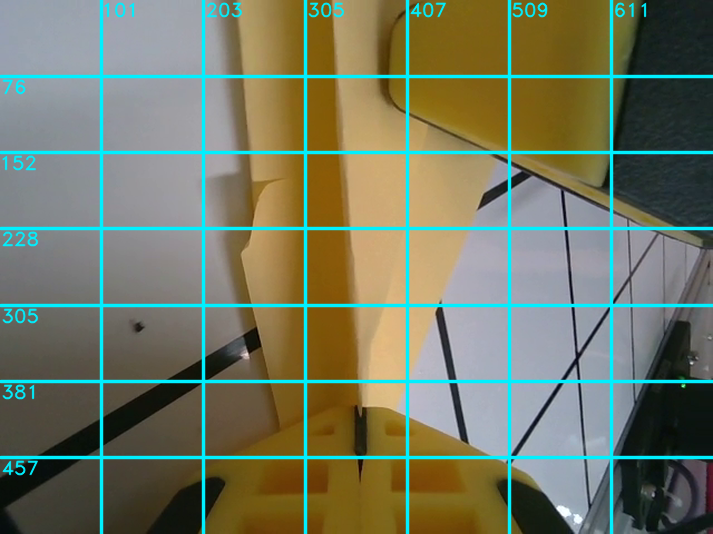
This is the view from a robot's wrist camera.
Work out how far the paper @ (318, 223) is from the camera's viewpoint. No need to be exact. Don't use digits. Nine centimetres.
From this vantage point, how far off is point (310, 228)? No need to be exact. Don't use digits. Nine centimetres.
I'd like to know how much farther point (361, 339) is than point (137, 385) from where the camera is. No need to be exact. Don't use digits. Three centimetres.
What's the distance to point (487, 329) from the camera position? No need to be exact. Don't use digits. Fifteen centimetres.
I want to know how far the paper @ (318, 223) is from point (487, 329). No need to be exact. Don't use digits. Nine centimetres.
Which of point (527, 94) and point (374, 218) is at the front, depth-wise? Point (527, 94).
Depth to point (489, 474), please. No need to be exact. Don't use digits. Six centimetres.
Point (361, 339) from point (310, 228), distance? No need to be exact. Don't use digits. Three centimetres.
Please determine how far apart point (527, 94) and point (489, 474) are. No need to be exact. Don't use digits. Six centimetres.
